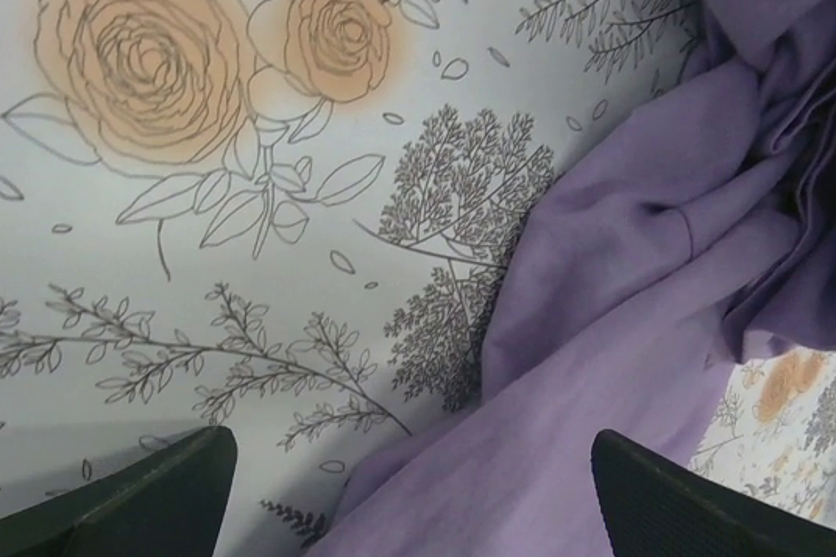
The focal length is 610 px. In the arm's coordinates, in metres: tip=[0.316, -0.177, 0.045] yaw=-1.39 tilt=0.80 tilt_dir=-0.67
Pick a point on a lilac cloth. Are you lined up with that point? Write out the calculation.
Lilac cloth: pixel (722, 233)
Going straight down, the gripper lands at: (345, 401)
Offset right in the image ~ 0.118 m
Offset up in the image ~ 0.040 m
Image right, in the arm's axes = (cos(yaw), sin(yaw)) = (cos(-1.39), sin(-1.39)) = (0.180, -0.984)
Image up, in the arm's axes = (-sin(yaw), cos(yaw)) = (0.984, 0.180)
Move = offset right * image right + offset up * image up = 0.118 * (0.180, -0.984) + 0.040 * (0.984, 0.180) = (0.061, -0.109) m
Target = tip + move = (0.316, -0.177) + (0.061, -0.109) = (0.377, -0.286) m
Distance to move = sqrt(0.061**2 + (-0.109)**2) = 0.125 m
Lined up (within 0.02 m)? 0.125 >= 0.02, so no
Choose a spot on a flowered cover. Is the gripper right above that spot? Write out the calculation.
Flowered cover: pixel (794, 412)
Going straight down, the gripper lands at: (345, 401)
Offset right in the image ~ 0.329 m
Offset up in the image ~ -0.100 m
Image right, in the arm's axes = (cos(yaw), sin(yaw)) = (cos(-1.39), sin(-1.39)) = (0.180, -0.984)
Image up, in the arm's axes = (-sin(yaw), cos(yaw)) = (0.984, 0.180)
Move = offset right * image right + offset up * image up = 0.329 * (0.180, -0.984) + (-0.100) * (0.984, 0.180) = (-0.039, -0.342) m
Target = tip + move = (0.316, -0.177) + (-0.039, -0.342) = (0.277, -0.519) m
Distance to move = sqrt((-0.039)**2 + (-0.342)**2) = 0.344 m
Lined up (within 0.02 m)? 0.344 >= 0.02, so no
